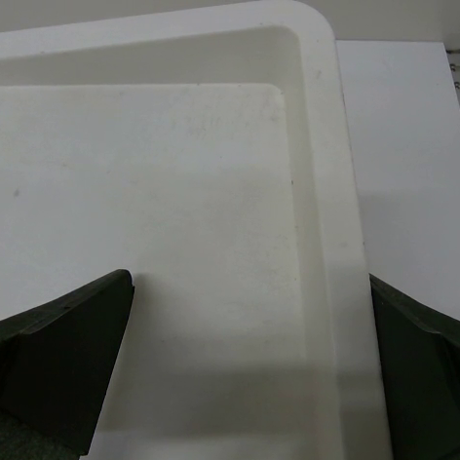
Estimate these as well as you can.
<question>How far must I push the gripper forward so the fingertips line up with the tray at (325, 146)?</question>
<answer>1.1 inches</answer>
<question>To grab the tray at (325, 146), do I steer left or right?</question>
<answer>Right</answer>
